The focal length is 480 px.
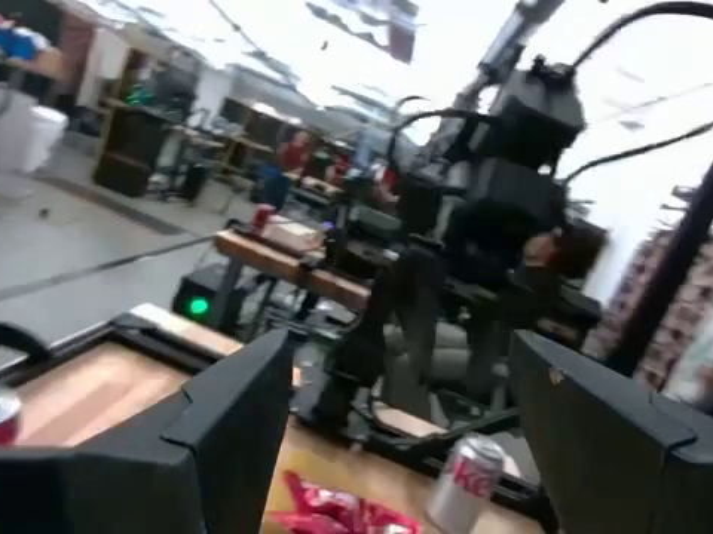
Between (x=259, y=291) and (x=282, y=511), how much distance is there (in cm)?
242.0

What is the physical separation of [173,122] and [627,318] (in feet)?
17.989

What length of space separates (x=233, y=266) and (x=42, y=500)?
202.3 cm

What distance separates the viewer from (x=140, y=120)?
5.259 m

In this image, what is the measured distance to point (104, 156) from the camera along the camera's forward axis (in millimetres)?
5271

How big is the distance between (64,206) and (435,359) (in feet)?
16.038

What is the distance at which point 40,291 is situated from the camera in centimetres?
272.4

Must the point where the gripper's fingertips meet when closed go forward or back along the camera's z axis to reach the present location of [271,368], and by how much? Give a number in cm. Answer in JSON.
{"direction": "back", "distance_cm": 2.3}

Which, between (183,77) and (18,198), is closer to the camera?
(18,198)

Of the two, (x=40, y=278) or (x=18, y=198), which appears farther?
(x=18, y=198)

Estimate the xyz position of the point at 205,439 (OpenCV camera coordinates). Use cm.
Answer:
(-1.9, 2.2, 6.1)

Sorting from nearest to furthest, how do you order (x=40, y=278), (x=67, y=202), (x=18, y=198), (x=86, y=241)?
(x=40, y=278) → (x=86, y=241) → (x=18, y=198) → (x=67, y=202)

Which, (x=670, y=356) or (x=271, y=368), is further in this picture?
(x=670, y=356)

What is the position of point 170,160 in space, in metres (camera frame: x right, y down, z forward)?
(-2.173, -1.237, 5.631)

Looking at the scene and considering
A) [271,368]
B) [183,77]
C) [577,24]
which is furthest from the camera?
[183,77]

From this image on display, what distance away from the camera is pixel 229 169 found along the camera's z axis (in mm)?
5569

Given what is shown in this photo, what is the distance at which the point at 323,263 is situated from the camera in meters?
1.915

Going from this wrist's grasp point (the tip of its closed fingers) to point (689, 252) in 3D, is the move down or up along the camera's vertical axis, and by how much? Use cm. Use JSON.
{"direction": "up", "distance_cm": 3.9}

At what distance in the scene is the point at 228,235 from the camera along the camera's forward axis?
185.0cm

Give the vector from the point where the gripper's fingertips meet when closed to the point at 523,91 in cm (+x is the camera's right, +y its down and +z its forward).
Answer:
(10.2, -14.0, 21.6)

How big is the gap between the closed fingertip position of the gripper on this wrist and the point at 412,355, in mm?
189

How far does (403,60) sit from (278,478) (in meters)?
5.263

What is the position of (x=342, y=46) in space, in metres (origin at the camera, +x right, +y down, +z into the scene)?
(-0.151, -2.363, 5.163)

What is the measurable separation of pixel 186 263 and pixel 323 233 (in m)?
2.453

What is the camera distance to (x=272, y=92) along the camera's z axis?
5.320m

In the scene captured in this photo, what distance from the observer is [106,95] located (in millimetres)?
5138

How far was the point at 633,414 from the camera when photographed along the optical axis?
0.219 feet
